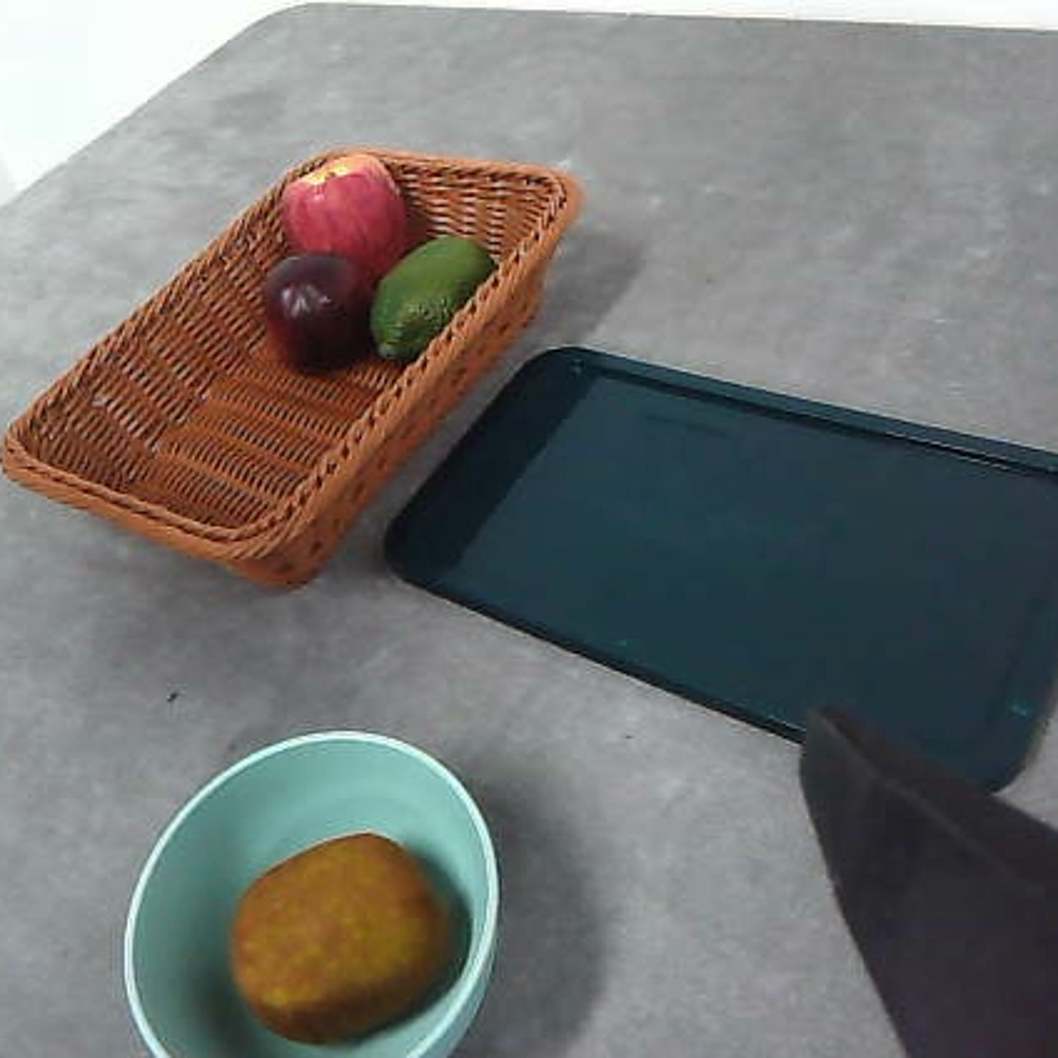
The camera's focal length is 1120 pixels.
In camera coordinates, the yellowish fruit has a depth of 0.345 metres.
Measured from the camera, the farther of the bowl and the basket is the basket.
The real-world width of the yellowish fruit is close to 0.066 metres.
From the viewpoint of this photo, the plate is 0.457 metres away.
